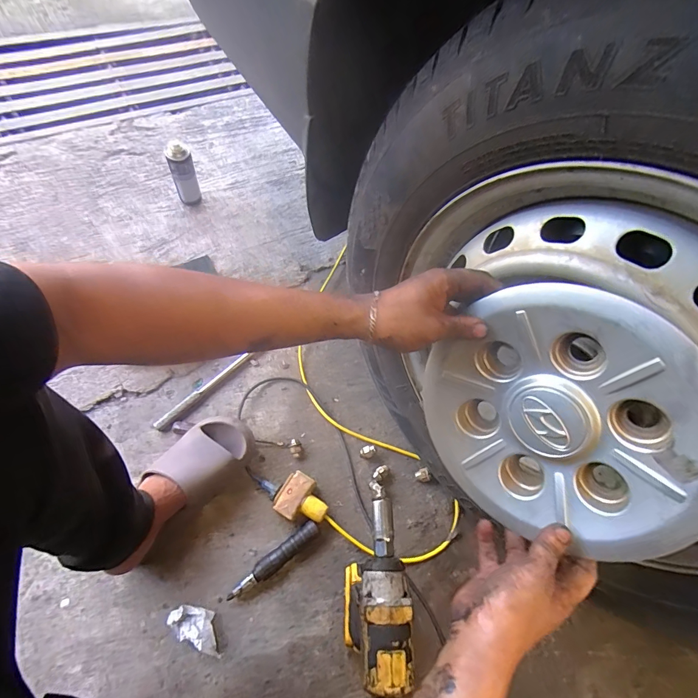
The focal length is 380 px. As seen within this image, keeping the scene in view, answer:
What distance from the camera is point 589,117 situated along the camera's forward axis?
0.862ft

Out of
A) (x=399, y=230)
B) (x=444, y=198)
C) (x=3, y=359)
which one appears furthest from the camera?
(x=399, y=230)

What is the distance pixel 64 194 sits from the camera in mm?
890

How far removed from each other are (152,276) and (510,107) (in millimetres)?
311

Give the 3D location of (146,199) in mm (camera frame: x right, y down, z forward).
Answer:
(-497, -368, 935)

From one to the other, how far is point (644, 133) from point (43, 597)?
0.945 meters

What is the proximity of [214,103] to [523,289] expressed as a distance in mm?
1132

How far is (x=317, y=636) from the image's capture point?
1.986ft

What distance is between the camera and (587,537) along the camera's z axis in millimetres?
345

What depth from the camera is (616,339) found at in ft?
0.977

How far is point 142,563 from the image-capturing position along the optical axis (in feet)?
2.076

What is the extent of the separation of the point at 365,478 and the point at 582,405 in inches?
18.32

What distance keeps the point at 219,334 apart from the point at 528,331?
0.277 m

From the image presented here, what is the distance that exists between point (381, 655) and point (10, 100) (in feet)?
4.804

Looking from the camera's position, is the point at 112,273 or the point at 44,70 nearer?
the point at 112,273

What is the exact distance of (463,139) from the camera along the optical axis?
33.9 centimetres

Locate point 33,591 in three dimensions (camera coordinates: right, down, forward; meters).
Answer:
(-0.509, 0.392, 0.613)

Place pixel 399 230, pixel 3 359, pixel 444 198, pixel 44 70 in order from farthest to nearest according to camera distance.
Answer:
1. pixel 44 70
2. pixel 399 230
3. pixel 444 198
4. pixel 3 359

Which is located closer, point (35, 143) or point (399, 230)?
point (399, 230)

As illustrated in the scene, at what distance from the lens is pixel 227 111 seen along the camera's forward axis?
108.2 centimetres

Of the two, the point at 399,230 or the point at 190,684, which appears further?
the point at 190,684

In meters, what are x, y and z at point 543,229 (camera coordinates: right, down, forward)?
(0.180, -0.111, 0.352)

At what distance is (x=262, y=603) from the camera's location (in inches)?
24.51
